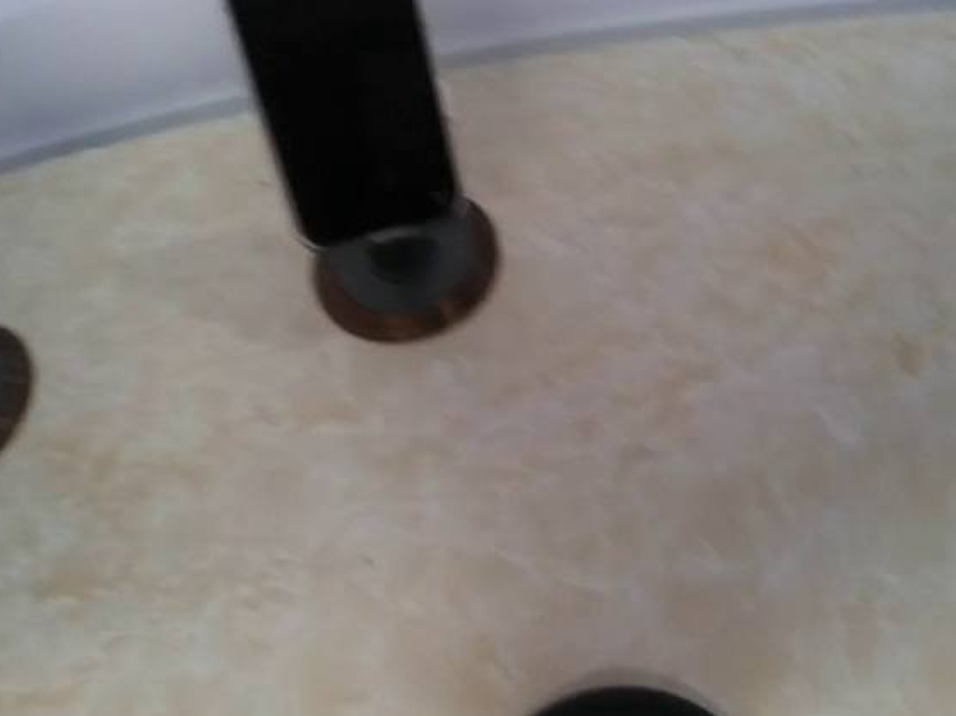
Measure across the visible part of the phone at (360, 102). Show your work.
Physical size ≈ 6.8 cm
Edges: (268, 126), (435, 83)
Apparent size = sqrt((435 - 268)^2 + (126 - 83)^2) = 172 px
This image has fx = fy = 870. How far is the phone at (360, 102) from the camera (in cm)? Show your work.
Distance = focal length * physical size / apparent size = 870 * 6.8 / 172 = 34.4 cm
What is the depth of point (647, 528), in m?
0.363
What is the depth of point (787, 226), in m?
0.427
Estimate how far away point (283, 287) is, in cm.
43.3
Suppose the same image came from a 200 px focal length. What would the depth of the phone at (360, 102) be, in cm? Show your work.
Distance = focal length * physical size / apparent size = 200 * 6.8 / 172 = 7.9 cm
